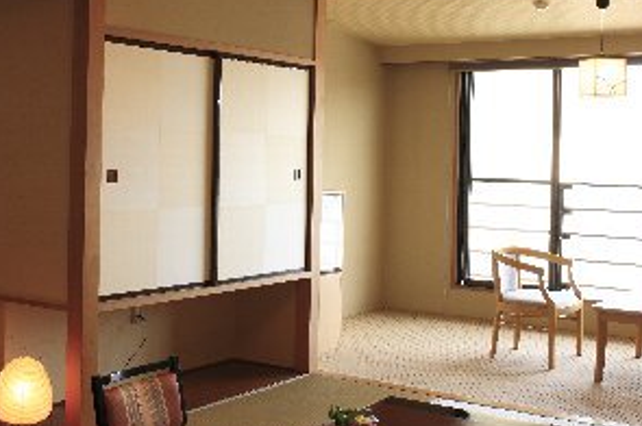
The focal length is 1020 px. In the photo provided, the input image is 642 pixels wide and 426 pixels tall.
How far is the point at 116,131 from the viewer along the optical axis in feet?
15.7

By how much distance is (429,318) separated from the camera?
8768 millimetres

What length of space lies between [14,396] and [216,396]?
1401mm

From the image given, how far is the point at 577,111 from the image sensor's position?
8506 millimetres

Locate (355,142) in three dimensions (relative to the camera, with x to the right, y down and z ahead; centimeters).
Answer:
(29, -60, 868)

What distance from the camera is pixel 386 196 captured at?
9.23m

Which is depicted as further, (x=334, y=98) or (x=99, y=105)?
(x=334, y=98)

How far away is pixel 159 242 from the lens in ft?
16.7

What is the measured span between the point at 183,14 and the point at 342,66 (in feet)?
11.0

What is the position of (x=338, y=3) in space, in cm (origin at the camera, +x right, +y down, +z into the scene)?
(12, -145, 709)

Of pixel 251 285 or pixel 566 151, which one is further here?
pixel 566 151

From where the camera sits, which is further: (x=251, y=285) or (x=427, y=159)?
(x=427, y=159)

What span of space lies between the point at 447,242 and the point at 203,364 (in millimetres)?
3168

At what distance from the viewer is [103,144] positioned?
4.70 m

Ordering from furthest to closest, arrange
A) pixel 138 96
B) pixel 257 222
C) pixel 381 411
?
1. pixel 257 222
2. pixel 138 96
3. pixel 381 411

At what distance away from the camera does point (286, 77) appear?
19.9 feet

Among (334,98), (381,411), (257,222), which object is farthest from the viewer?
(334,98)

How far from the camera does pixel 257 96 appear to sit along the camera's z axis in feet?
19.1

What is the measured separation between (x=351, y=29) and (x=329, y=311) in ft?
8.27

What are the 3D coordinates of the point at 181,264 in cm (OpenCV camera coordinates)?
(-73, 27, 528)

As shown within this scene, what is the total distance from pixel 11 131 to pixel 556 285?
195 inches

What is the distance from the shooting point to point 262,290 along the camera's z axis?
6.55 meters

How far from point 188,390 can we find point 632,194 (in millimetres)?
4283
